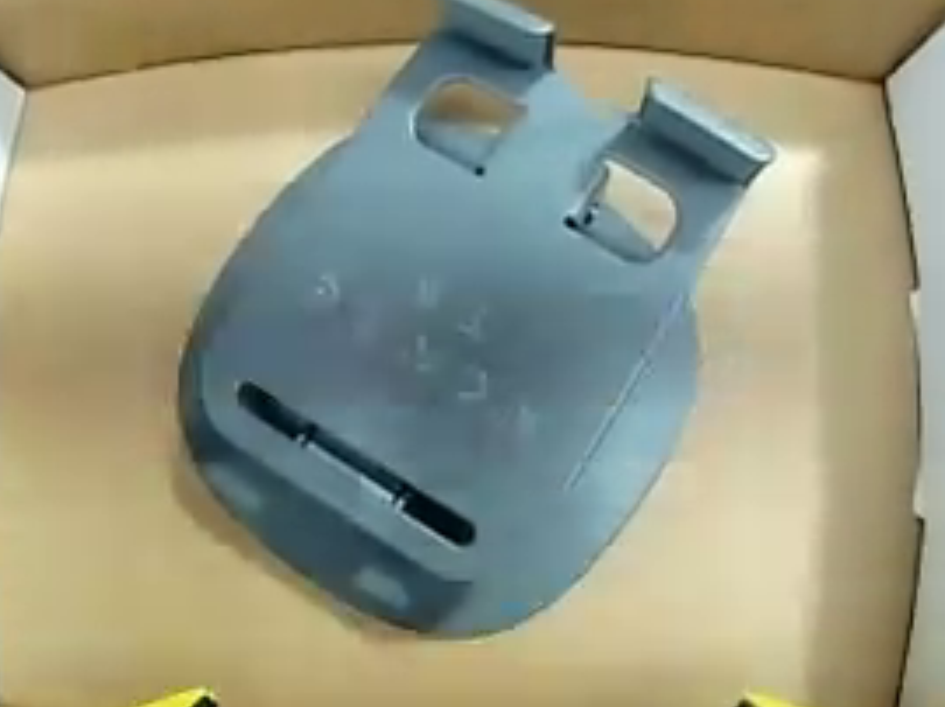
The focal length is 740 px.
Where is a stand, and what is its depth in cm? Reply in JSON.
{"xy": [460, 372], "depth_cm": 10.5}
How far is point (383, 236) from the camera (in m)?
0.10
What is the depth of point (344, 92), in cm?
12.5
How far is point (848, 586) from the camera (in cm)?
12.1
